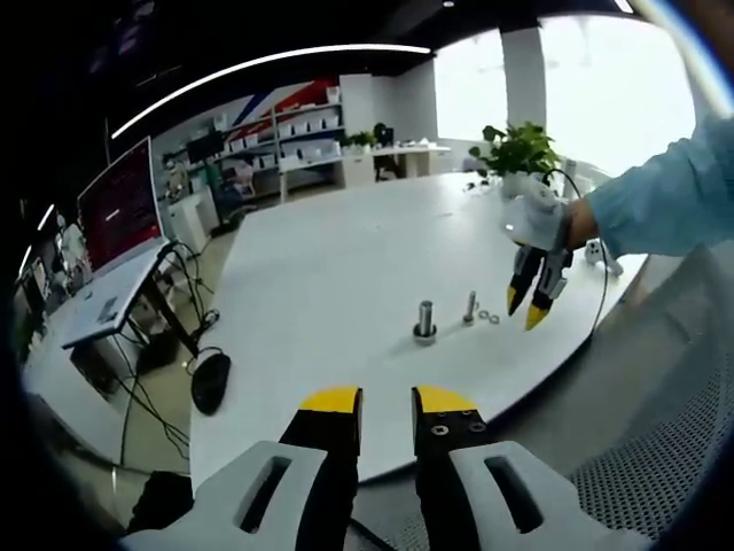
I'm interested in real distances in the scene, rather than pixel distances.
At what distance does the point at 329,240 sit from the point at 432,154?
333.4 centimetres

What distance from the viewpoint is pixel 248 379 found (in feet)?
1.033

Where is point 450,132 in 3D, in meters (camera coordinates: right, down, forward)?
(1.182, -2.552, 3.567)

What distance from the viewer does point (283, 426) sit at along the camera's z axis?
25.5 cm

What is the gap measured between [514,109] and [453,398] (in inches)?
137.07

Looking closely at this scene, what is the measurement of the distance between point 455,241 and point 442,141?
404.3cm

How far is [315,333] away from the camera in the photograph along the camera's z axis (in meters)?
0.391

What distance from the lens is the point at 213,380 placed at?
0.942 feet

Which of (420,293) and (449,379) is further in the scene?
(420,293)

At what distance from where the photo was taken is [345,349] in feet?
1.179

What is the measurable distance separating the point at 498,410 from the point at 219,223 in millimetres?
4695

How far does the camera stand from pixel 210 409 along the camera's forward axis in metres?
0.257

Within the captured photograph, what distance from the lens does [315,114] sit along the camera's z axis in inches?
176.26

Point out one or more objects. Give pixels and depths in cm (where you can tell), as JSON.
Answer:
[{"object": "potted plant", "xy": [518, 148], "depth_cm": 77.8}, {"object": "black mouse", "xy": [210, 381], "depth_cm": 28.2}, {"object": "white table", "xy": [333, 264], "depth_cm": 57.2}, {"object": "big bolt", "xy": [426, 318], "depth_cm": 33.2}, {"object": "small bolt", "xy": [471, 305], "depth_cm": 37.5}, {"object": "light blue sleeve", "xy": [677, 195]}]

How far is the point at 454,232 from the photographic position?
0.657m

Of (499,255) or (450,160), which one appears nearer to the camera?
(499,255)

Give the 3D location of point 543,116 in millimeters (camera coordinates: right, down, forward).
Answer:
(1853, -1872, 1861)

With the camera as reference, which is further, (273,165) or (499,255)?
(273,165)
